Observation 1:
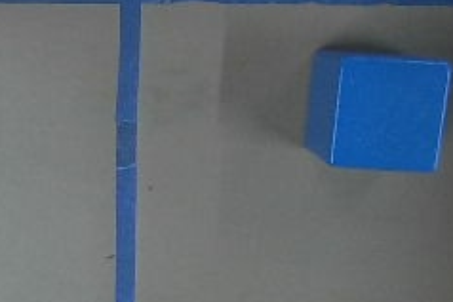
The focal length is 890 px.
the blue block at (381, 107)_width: 65 mm
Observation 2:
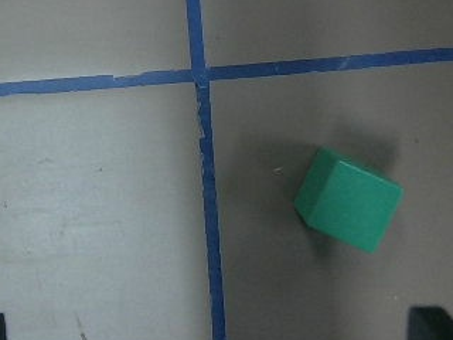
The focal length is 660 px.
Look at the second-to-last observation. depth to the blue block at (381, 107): 388 mm
